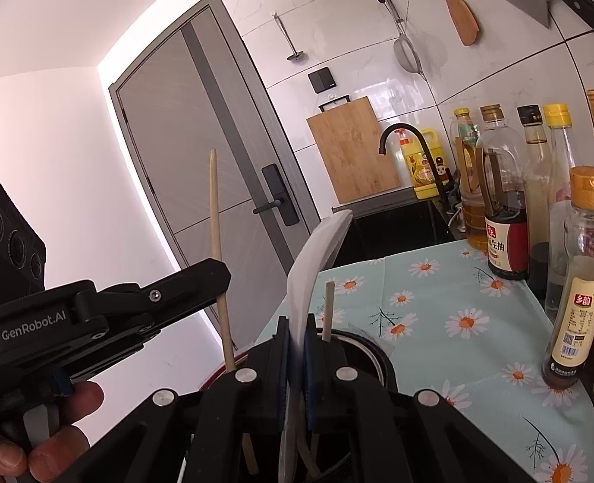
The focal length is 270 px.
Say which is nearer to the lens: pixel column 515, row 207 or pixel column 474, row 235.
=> pixel column 515, row 207
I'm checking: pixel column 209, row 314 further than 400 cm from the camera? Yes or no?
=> no
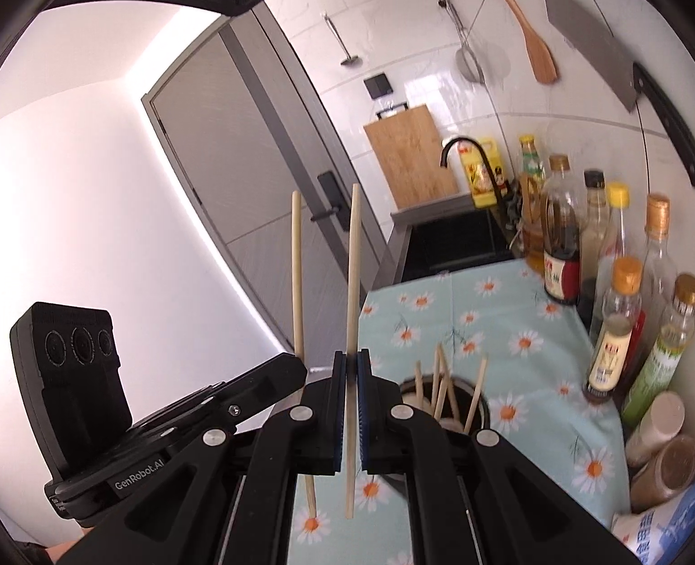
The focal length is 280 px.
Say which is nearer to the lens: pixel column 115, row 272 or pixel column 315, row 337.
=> pixel column 115, row 272
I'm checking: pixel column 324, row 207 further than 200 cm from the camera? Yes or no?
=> no
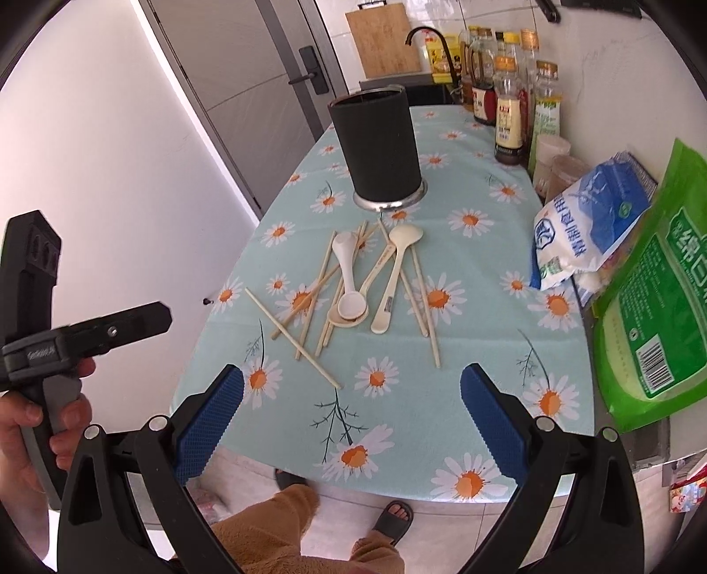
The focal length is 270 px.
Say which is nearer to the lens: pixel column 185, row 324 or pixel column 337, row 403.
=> pixel column 337, row 403
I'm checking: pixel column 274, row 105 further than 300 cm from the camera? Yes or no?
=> no
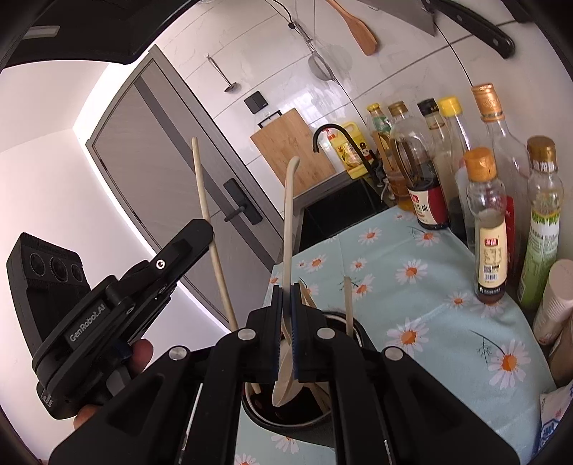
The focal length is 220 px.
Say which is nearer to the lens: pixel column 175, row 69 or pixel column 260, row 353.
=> pixel column 260, row 353
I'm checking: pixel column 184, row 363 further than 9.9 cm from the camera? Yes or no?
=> no
